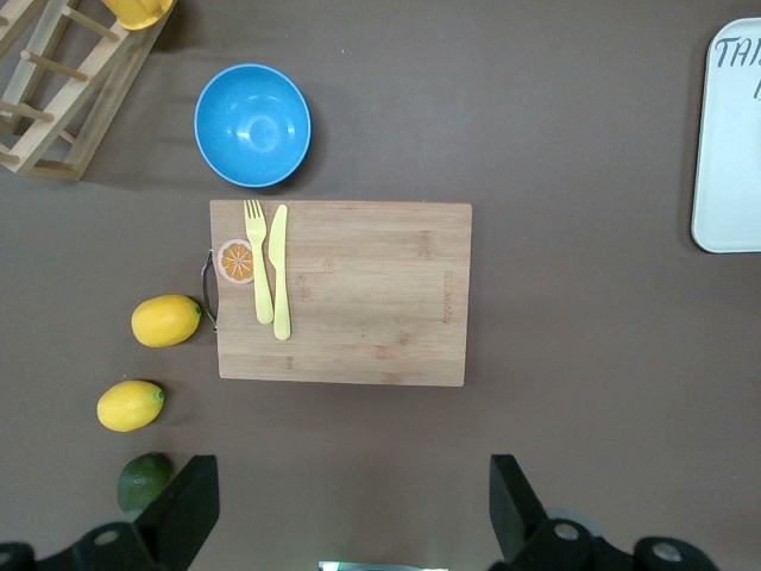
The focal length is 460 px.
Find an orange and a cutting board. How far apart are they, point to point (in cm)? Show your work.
Orange: pixel (233, 256), depth ~ 58.2 cm
Cutting board: pixel (378, 270), depth ~ 58.1 cm
Difference in the image plane ~ 18.4 cm
Depth difference = 58.2 - 58.1 = 0.1 cm
Distance = sqrt(difference in the image plane**2 + depth difference**2) = sqrt(18.4**2 + 0.1**2) = 18.4 cm
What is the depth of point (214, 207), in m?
0.575
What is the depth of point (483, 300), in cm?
59.6
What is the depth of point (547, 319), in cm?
59.7
